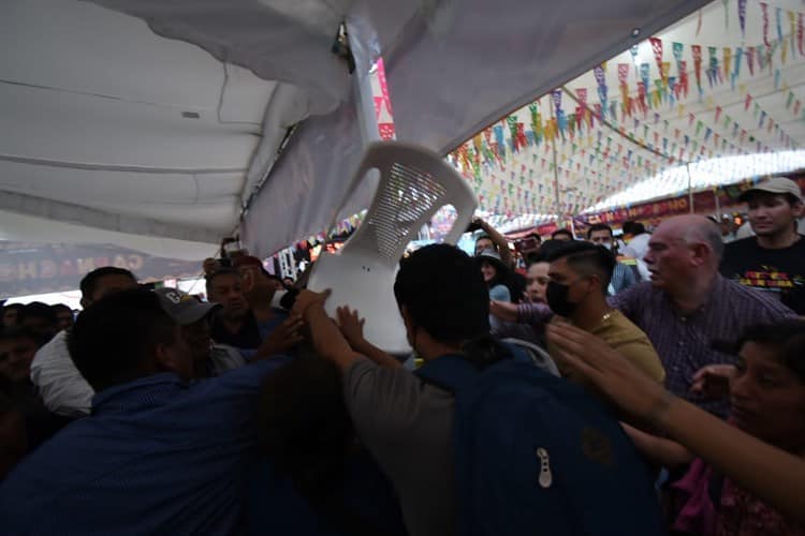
* **3D distance between the man in white t-shirt @ (57, 355) and the man in striped shirt @ (692, 304):** 2.49 m
* **3D distance between the man with black face mask @ (591, 307) and the man wearing gray cap @ (199, 333):** 1.53 m
* **3D distance between the spot at pixel (17, 2) and the spot at pixel (596, 303):** 2.72 m
* **3D distance between the spot at pixel (577, 252) and the spot at pixel (506, 398):** 1.11 m
* **the man wearing gray cap @ (199, 333) observed depth:** 1.92 m
* **measured depth of the man in white t-shirt @ (57, 355):** 1.92 m
